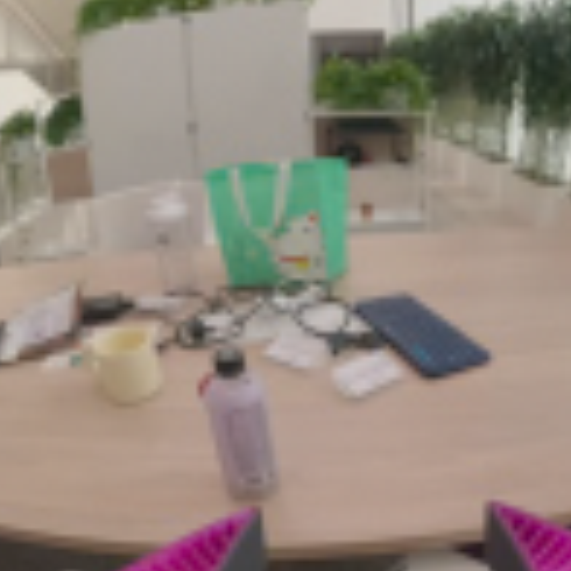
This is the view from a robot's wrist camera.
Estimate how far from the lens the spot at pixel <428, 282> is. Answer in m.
1.066 m from the camera.

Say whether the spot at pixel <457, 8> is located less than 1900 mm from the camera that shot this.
No

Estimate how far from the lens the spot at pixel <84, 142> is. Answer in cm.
Its depth is about 346.8 cm.

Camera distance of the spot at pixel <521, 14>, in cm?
Its depth is about 334.9 cm.

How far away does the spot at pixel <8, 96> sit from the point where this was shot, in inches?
Close to 200.3 in.

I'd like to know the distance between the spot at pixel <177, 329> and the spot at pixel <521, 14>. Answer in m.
About 3.881 m.

